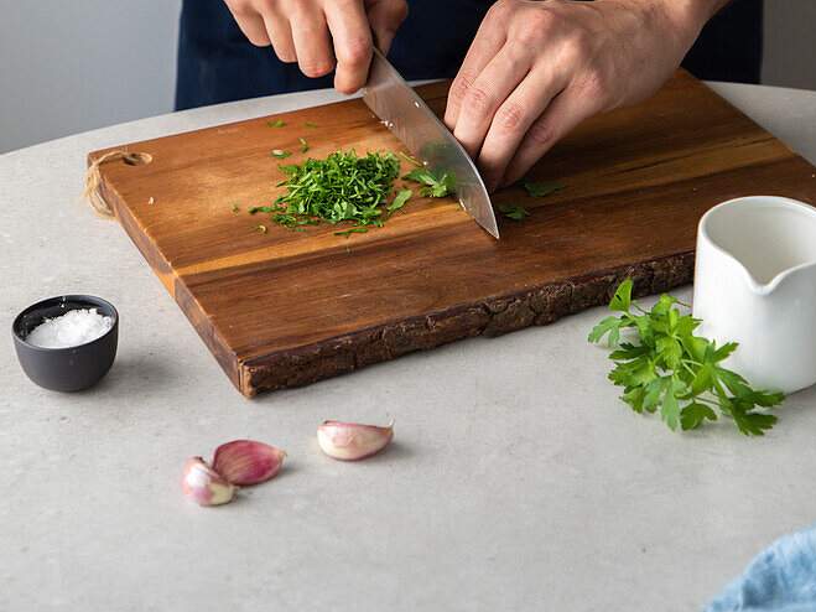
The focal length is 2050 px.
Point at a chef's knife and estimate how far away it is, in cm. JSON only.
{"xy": [427, 139], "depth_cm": 135.5}
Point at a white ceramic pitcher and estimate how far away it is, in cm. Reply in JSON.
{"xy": [770, 289], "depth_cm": 112.2}
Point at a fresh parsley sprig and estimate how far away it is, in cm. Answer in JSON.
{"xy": [677, 368], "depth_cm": 114.2}
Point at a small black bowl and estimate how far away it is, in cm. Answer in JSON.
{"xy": [66, 359], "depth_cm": 114.6}
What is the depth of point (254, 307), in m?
1.211
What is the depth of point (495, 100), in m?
1.322
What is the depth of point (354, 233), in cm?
128.7
